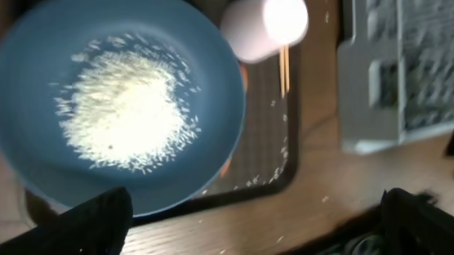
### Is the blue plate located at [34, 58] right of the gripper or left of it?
Pretty sure it's left.

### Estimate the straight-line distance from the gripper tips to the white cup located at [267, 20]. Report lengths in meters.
It measures 0.198 m.

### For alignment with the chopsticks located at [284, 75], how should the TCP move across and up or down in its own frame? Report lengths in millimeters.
Move the gripper 38 mm to the right and 47 mm down.

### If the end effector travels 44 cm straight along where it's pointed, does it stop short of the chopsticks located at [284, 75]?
Nope

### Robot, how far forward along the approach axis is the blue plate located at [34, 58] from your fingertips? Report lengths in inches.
That'd be 5.7 in.

